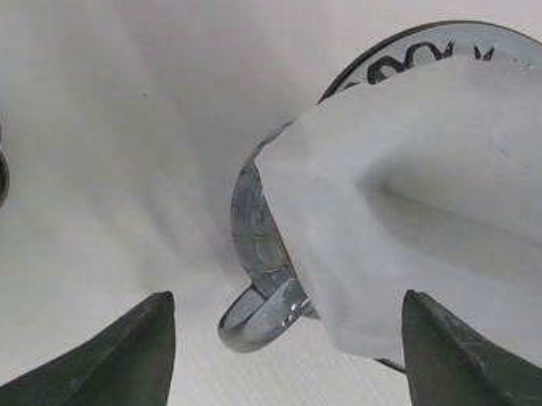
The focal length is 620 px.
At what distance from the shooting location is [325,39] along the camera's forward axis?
345mm

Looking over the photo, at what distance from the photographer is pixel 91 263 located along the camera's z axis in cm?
32.7

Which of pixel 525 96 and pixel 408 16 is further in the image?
pixel 408 16

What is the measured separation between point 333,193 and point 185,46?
202 mm

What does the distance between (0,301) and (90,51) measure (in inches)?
5.37

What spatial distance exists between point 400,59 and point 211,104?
0.575ft

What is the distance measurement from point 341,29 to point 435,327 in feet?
0.848

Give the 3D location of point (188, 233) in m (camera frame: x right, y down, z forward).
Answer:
(-0.043, 0.016, 0.334)

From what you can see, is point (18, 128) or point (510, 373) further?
point (18, 128)

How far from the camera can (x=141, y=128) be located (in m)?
0.331

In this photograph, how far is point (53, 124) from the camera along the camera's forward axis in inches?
12.79

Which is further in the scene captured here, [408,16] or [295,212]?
[408,16]

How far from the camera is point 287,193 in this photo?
16.0 centimetres

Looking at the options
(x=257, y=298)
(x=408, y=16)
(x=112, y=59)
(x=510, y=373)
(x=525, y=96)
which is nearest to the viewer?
(x=510, y=373)

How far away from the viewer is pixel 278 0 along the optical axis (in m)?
0.341

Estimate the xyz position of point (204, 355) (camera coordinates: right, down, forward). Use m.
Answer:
(-0.036, 0.083, 0.335)

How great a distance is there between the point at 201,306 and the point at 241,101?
0.369 ft

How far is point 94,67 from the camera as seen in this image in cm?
32.8

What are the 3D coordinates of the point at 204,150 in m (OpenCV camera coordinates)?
(-0.035, -0.028, 0.335)

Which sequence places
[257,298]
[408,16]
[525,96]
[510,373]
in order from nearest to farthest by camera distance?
[510,373], [525,96], [257,298], [408,16]

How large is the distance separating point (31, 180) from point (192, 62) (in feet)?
0.338

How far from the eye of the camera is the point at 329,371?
0.344 metres

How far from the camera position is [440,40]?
167mm
